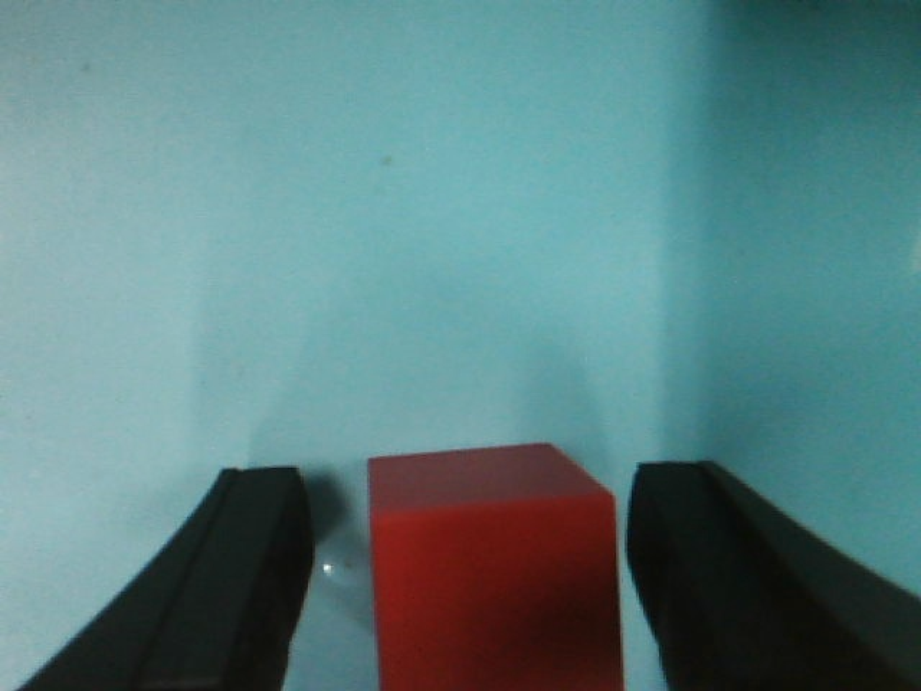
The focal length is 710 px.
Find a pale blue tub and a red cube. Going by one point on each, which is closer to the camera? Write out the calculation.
Pale blue tub: at (433, 216), depth ≈ 14.7 cm
Red cube: at (497, 577), depth ≈ 11.3 cm
Depths: 11.3 < 14.7
Answer: red cube
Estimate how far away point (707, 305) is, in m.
0.16
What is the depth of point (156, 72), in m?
0.14
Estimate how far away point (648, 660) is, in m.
0.16
